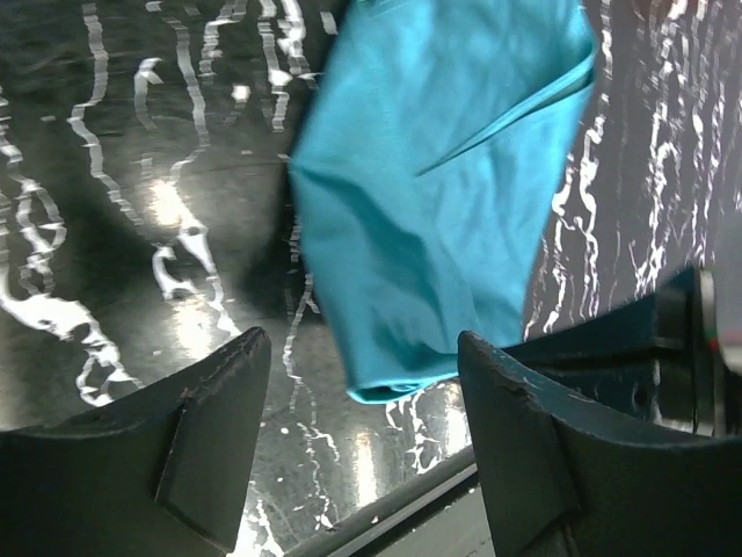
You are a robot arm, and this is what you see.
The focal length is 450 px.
the cloth at [436, 136] depth from viewpoint ... 0.276 m
side shift to align with the cloth at [436, 136] ... Right: 0.040 m
